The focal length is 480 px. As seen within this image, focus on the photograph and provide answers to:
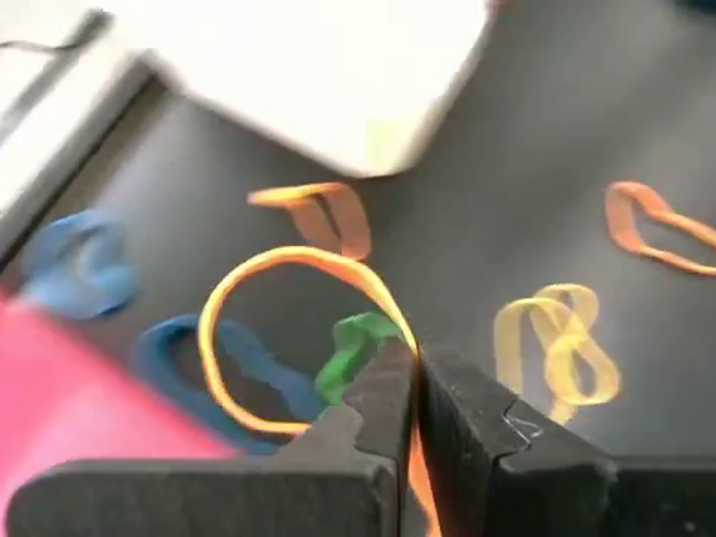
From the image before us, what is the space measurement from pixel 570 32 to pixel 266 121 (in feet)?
0.692

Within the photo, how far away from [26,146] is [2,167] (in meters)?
0.022

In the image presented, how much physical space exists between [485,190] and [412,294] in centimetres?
7.9

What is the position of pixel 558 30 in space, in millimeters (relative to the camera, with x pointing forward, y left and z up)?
(320, -135, 160)

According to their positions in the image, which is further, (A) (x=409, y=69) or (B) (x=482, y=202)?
(B) (x=482, y=202)

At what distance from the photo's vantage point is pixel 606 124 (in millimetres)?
296

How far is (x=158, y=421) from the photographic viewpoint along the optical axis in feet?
0.883

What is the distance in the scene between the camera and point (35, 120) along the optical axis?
1.151ft

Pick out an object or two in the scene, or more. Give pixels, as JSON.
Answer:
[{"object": "orange band", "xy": [285, 305]}]

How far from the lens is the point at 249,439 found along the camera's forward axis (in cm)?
26.0

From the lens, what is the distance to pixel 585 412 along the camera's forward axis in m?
0.250

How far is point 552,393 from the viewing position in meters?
0.254

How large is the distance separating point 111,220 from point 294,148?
0.416 feet

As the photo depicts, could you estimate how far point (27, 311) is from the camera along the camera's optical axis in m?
0.300

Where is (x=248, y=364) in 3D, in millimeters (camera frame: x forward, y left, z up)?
(275, 62, -55)

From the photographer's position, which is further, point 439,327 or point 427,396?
point 439,327

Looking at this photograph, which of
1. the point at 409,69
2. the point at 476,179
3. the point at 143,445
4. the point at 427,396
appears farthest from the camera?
the point at 476,179

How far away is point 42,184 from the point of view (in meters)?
0.307
